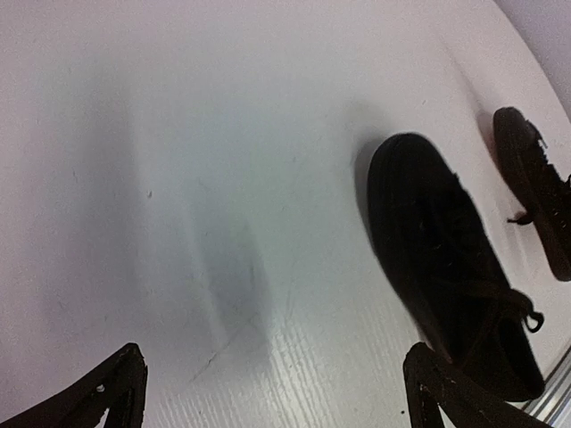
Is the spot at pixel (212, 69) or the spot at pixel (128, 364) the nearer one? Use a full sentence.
Between the spot at pixel (212, 69) and the spot at pixel (128, 364), the one more in the foreground is the spot at pixel (128, 364).
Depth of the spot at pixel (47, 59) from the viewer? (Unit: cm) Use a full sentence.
The camera sees the spot at pixel (47, 59) at a depth of 20.4 centimeters.
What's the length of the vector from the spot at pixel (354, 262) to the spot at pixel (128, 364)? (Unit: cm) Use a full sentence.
The estimated distance from the spot at pixel (128, 364) to the spot at pixel (354, 262) is 17.3 centimeters.
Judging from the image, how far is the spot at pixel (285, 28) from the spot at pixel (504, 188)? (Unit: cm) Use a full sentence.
The direct distance between the spot at pixel (285, 28) and the spot at pixel (504, 188) works out to 30.1 centimeters.
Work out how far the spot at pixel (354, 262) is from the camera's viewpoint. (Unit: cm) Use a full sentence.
The camera sees the spot at pixel (354, 262) at a depth of 21.7 centimeters.
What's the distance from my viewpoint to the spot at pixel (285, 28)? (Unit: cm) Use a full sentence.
The spot at pixel (285, 28) lies at roughly 26.9 centimeters from the camera.
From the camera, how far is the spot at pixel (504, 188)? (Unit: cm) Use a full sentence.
The range from the camera to the spot at pixel (504, 188) is 28.6 centimeters.
